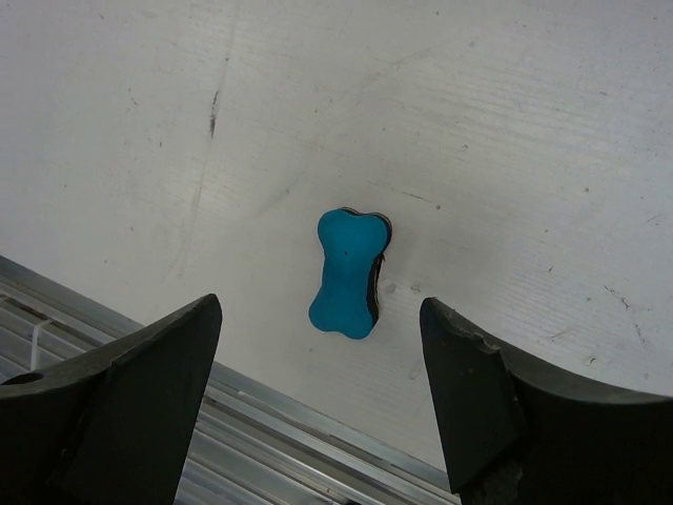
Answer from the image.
Input: depth of the eraser located at [347, 271]
Output: Roughly 22.9 centimeters
Input: Which of the point at [35, 47] and the point at [396, 317] is the camera farther from?
Output: The point at [35, 47]
Input: what is distance of the point at [382, 376] to the camera
Output: Roughly 26.0 centimeters
Input: Measure the eraser located at [347, 271] to the point at [35, 47], straight line.
Output: Roughly 27.5 centimeters
Input: Say which is more distant from the camera: the point at [554, 376] or the point at [221, 336].
Output: The point at [221, 336]
Input: Estimate how far from the lens the point at [92, 364] is.
Output: Roughly 8.4 centimeters
